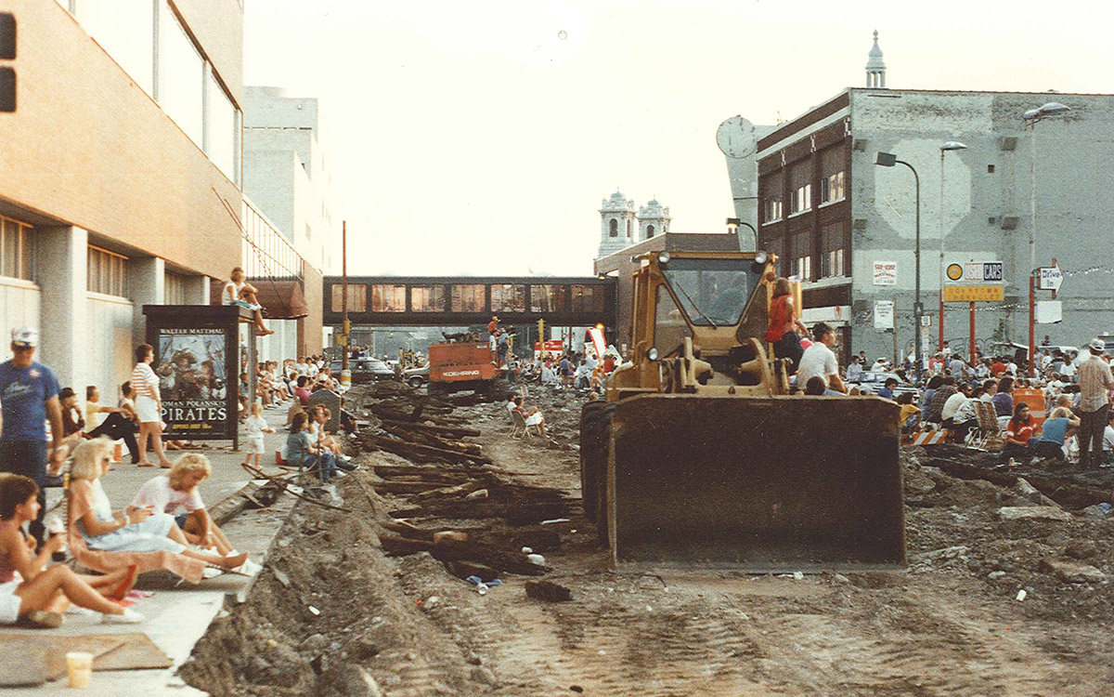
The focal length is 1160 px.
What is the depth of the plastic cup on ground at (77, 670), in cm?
572.7
